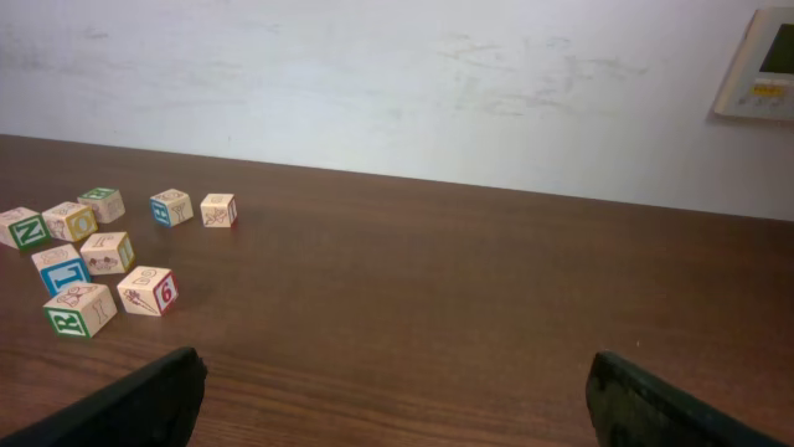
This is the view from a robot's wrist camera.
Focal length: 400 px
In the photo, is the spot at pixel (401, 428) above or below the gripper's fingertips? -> below
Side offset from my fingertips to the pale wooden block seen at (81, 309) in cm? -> left 23.7 cm
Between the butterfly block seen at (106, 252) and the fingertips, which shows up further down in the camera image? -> the fingertips
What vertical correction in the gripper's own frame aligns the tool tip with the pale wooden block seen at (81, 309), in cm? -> down 11.4 cm
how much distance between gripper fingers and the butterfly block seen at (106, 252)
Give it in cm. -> 38.3 cm
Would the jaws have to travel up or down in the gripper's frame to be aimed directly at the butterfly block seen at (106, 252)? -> down
